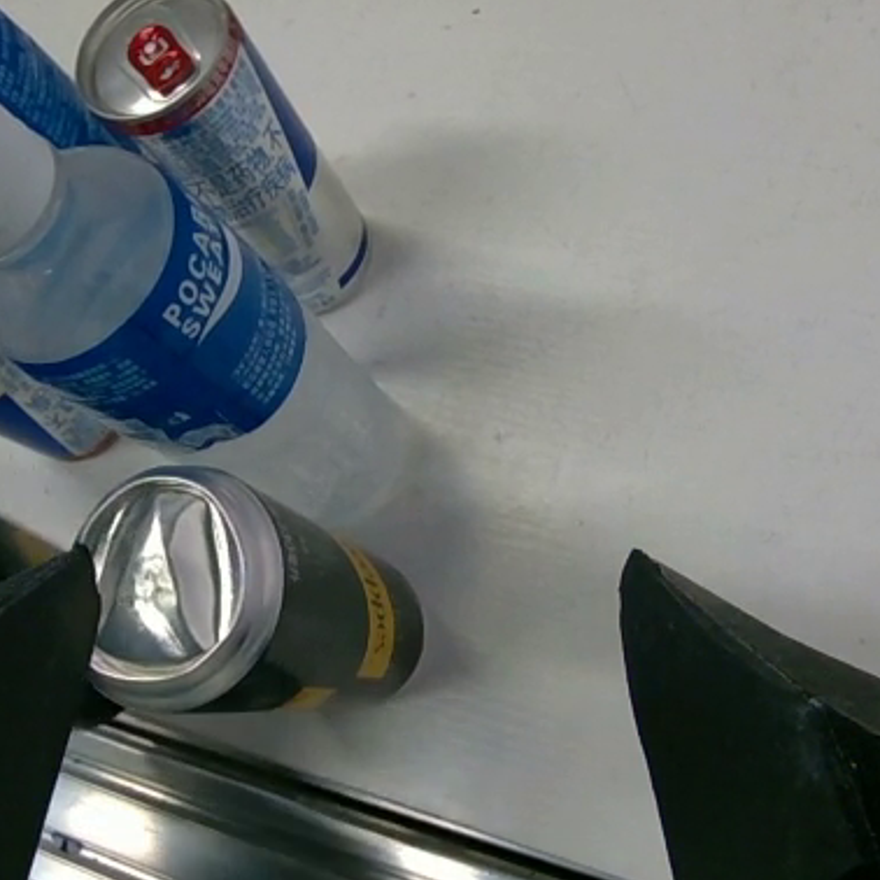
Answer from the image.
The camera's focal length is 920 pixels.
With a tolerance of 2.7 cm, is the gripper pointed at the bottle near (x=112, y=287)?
no
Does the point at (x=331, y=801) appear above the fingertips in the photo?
no
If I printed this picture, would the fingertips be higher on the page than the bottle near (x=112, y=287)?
no
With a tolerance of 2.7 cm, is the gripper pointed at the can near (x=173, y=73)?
no
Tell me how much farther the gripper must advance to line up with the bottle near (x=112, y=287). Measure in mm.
80 mm
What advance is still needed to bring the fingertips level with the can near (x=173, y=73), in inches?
7.0 in
